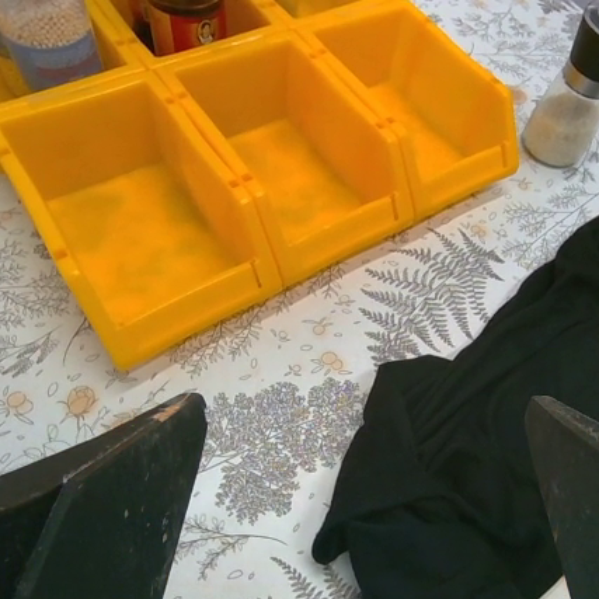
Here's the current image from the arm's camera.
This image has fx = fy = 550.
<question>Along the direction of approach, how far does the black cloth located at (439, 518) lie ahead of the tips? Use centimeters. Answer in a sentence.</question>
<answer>Moving straight along its axis, the tool tip reaches the level of the black cloth located at (439, 518) after 3.9 cm.</answer>
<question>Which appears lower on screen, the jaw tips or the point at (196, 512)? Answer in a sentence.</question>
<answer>The point at (196, 512) is lower in the picture.</answer>
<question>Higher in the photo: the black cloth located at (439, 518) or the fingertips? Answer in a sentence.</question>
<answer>The fingertips are higher in the photo.</answer>
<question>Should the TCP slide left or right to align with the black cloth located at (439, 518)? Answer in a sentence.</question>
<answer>To grasp the black cloth located at (439, 518), the jaws have to slide right.</answer>
